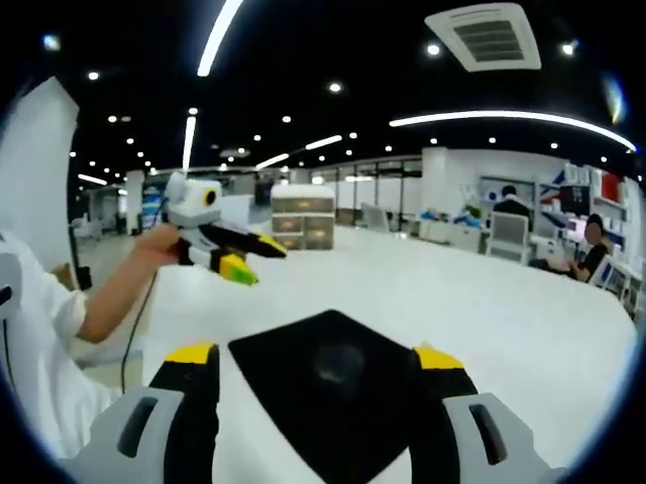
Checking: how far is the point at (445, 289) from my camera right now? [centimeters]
about 44.7 cm

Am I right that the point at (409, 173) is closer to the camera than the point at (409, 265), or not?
no

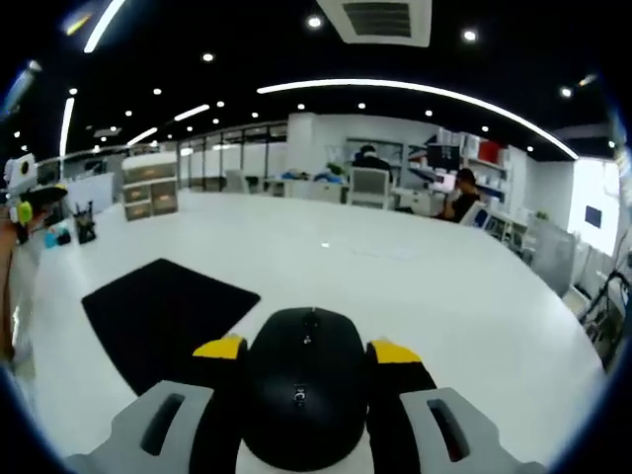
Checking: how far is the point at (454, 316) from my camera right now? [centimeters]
about 23.1 cm

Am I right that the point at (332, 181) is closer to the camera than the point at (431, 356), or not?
no

